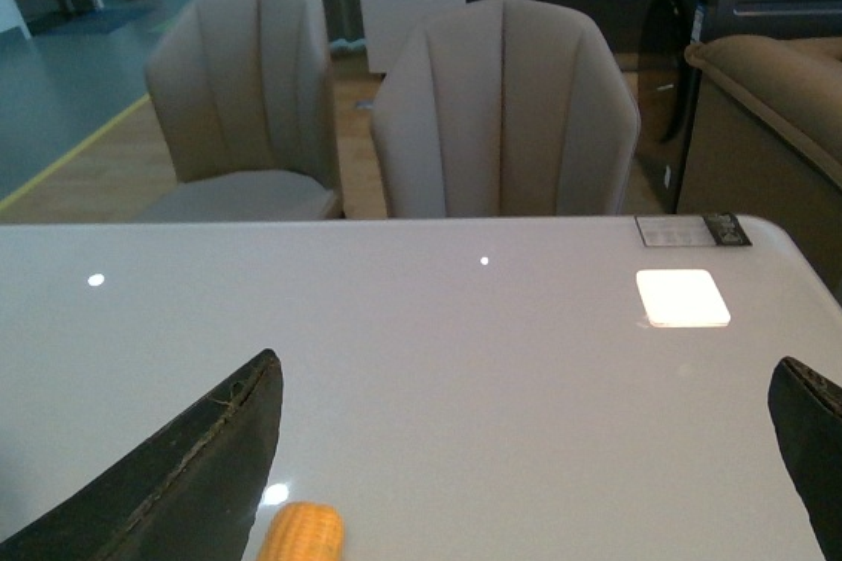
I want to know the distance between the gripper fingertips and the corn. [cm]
35.2 centimeters
